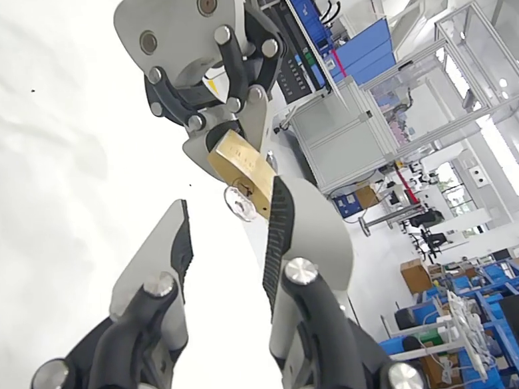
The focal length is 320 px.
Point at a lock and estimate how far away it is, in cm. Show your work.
Location: (243, 163)
Endpoints: (235, 187), (263, 157)
Size in the image = √((263 - 235)² + (187 - 157)²) = 41 px
Real size ≈ 2.2 cm
Distance from the camera = focal length · real size / size in the image = 320 · 2.2 / 41 = 17.2 cm
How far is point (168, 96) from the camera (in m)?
0.171
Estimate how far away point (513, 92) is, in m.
2.640
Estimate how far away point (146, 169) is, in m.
0.407
